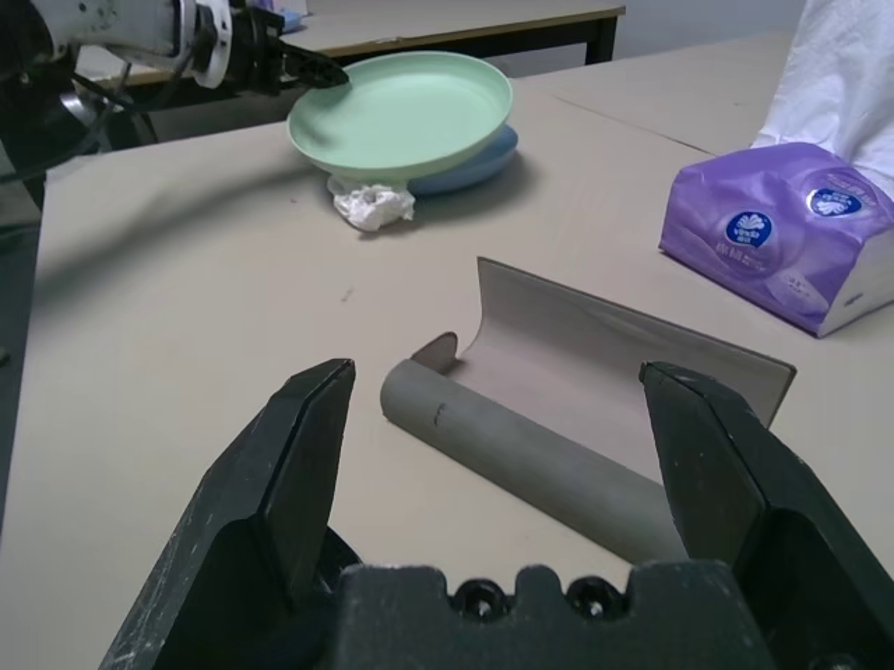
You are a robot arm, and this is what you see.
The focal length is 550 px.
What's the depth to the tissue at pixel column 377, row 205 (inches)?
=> The camera is 16 in from the tissue at pixel column 377, row 205.
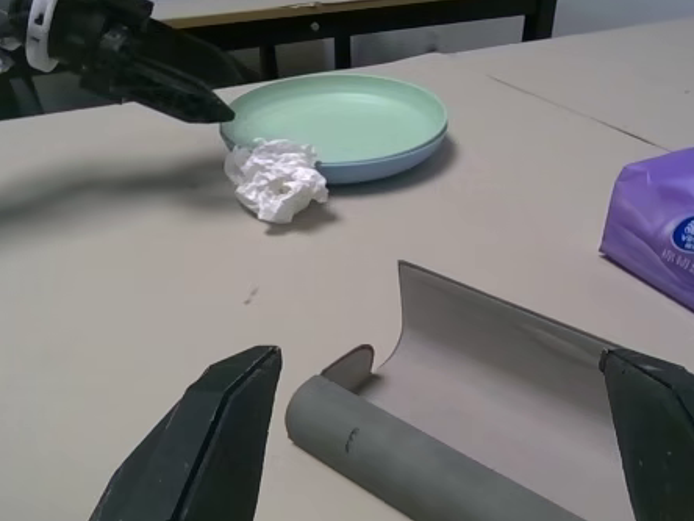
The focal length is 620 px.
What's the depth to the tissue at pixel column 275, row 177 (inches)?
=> The camera is 16 in from the tissue at pixel column 275, row 177.
